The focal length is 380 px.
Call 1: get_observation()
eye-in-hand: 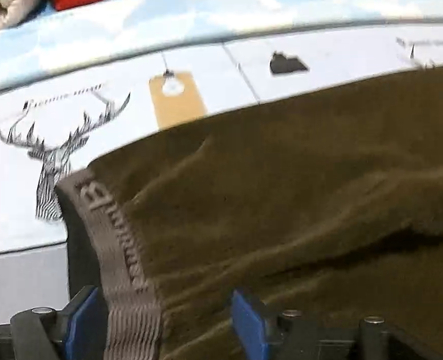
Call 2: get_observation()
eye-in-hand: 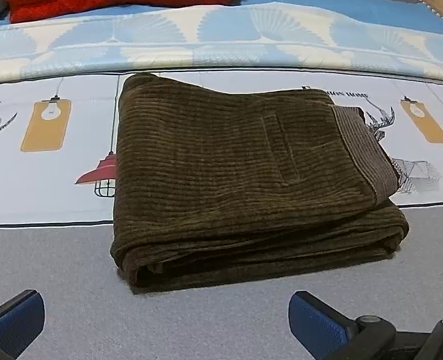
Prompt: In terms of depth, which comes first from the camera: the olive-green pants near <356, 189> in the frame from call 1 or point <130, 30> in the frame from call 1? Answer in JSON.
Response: {"estimate": "olive-green pants near <356, 189> in the frame from call 1"}

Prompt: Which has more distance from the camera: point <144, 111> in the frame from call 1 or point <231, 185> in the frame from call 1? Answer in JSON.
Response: {"estimate": "point <144, 111> in the frame from call 1"}

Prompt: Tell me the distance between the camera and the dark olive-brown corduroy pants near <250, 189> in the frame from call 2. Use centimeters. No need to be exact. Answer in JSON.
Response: {"estimate_cm": 38}

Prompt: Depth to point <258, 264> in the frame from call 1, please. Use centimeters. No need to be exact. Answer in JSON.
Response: {"estimate_cm": 29}

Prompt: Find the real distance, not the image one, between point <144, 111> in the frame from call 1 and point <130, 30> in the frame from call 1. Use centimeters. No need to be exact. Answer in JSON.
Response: {"estimate_cm": 26}

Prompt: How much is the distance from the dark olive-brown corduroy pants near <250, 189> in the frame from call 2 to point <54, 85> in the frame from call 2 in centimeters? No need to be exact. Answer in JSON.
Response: {"estimate_cm": 42}

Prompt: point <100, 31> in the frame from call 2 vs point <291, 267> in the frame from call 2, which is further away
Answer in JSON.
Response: {"estimate": "point <100, 31> in the frame from call 2"}

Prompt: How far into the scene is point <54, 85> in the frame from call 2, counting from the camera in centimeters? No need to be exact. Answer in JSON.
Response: {"estimate_cm": 59}

